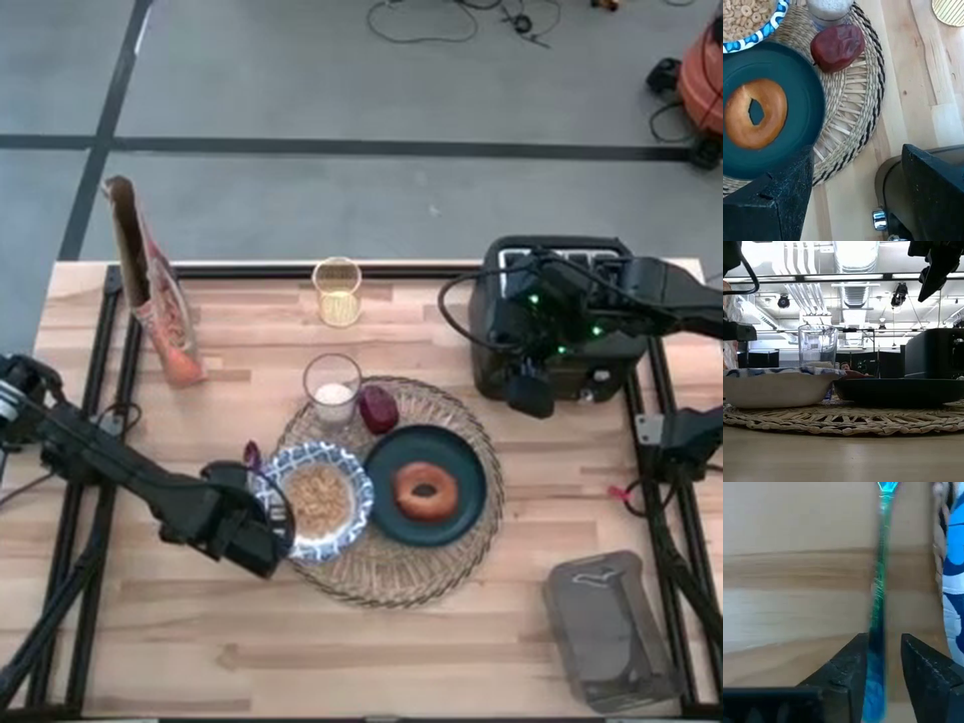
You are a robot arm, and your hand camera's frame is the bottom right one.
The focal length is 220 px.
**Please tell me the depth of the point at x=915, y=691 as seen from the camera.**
roughly 3 in

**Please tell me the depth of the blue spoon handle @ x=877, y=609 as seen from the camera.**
roughly 5 in

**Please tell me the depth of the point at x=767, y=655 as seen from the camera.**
roughly 5 in

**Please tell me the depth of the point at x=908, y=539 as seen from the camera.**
roughly 4 in

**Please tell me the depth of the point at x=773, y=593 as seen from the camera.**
roughly 5 in

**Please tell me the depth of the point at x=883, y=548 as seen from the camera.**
roughly 4 in

